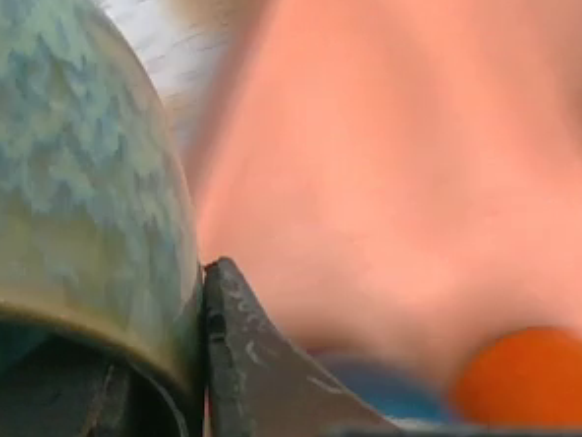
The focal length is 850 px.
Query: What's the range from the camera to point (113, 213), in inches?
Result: roughly 3.8 in
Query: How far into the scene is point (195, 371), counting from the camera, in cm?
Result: roughly 10.8 cm
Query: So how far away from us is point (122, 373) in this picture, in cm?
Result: roughly 9.4 cm
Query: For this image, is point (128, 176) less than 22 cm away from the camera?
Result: yes
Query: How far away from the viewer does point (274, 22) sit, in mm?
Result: roughly 320 mm
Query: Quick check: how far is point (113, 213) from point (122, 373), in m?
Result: roughly 0.018 m
